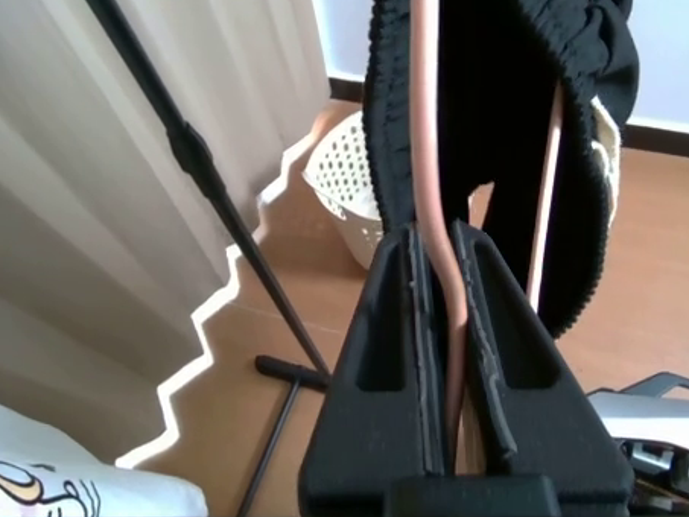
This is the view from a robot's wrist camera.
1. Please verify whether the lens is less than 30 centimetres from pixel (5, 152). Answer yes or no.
no
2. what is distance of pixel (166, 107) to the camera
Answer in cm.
47 centimetres
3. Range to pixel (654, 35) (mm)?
1193 millimetres
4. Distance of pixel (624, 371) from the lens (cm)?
110 centimetres
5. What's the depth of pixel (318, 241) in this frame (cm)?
142 centimetres
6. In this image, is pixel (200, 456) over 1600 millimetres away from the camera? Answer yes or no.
no
